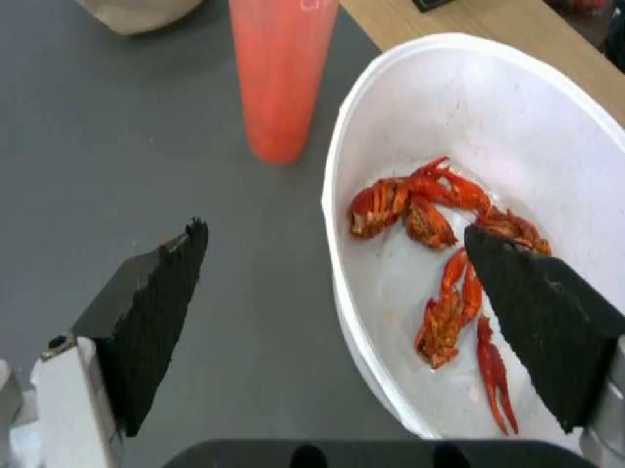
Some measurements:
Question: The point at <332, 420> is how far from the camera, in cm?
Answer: That's 22.1 cm.

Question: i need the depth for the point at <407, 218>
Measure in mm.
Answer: About 267 mm.

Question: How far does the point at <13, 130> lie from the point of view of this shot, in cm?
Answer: About 25.9 cm.

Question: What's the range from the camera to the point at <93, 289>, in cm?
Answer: Around 22.8 cm.

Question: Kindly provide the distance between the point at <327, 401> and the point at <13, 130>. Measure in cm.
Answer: 30.1 cm or so.

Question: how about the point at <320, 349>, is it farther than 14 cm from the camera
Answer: yes

